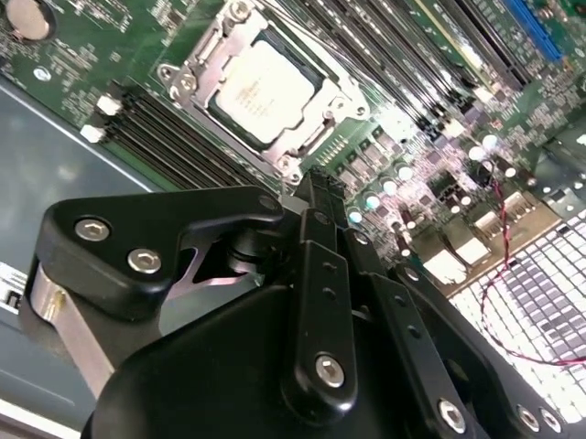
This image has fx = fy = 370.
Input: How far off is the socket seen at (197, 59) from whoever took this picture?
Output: Approximately 0.188 metres.
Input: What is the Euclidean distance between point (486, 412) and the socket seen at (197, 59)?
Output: Best guess: 0.190 metres.
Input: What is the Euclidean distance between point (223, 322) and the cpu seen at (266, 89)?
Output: approx 0.151 metres
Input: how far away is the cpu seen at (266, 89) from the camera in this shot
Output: About 0.192 metres from the camera.
